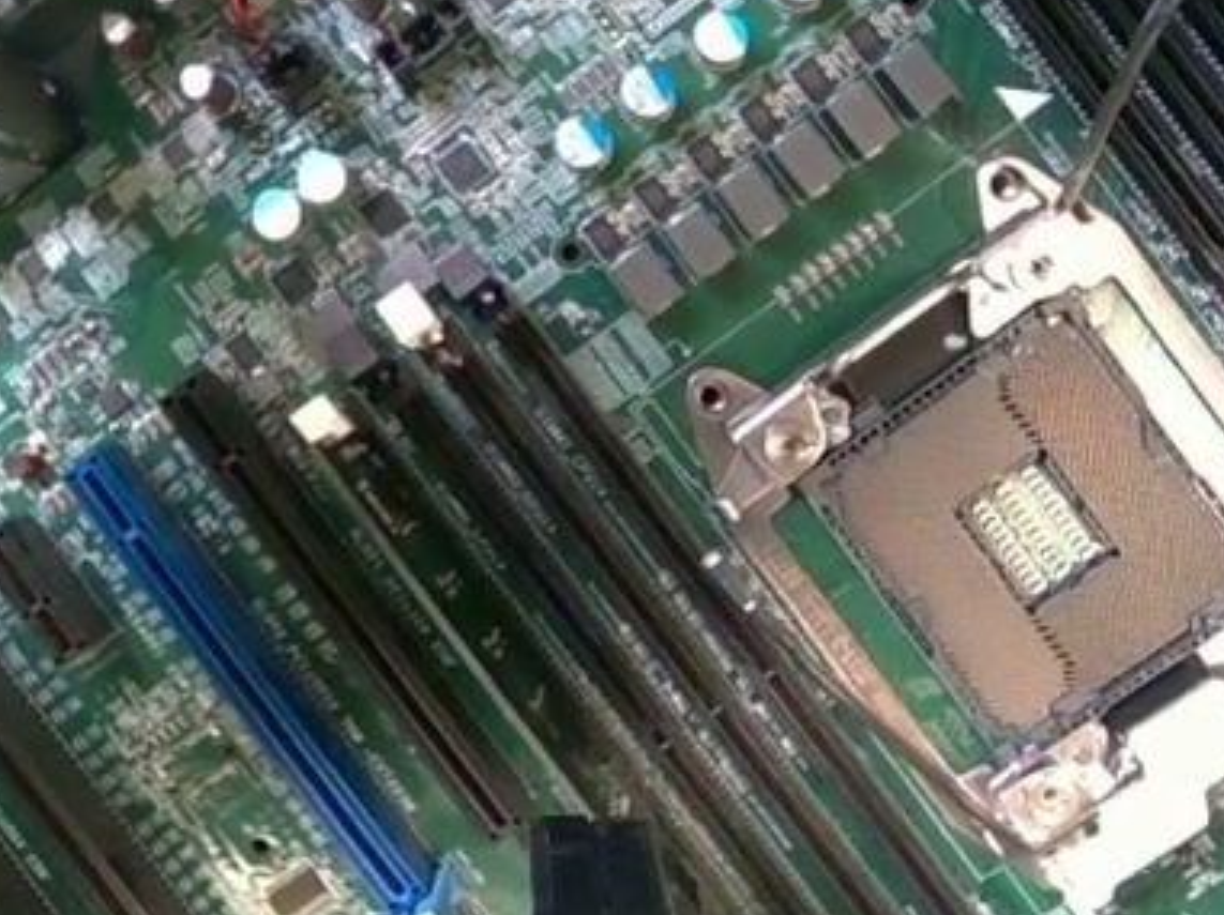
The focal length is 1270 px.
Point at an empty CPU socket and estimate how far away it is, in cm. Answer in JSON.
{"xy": [1036, 524], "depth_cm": 20.1}
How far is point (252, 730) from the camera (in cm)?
20.4
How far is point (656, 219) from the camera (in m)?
0.203
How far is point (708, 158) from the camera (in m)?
0.202
